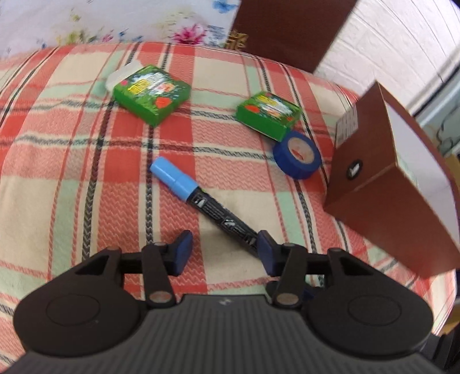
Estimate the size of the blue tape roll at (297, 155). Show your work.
True size ≈ 5.0 cm
Opposite edges: (282, 139), (313, 174)
Size in the image = √((313 − 282)² + (174 − 139)²) = 47 px
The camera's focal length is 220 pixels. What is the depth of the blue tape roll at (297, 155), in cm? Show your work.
Depth = focal length × true size ÷ size in the image = 220 × 5.0 ÷ 47 = 23.4 cm
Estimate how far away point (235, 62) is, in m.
0.30
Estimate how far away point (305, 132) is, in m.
0.27
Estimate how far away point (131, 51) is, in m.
0.25
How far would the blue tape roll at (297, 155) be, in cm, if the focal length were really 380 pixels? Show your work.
Depth = focal length × true size ÷ size in the image = 380 × 5.0 ÷ 47 = 40.4 cm
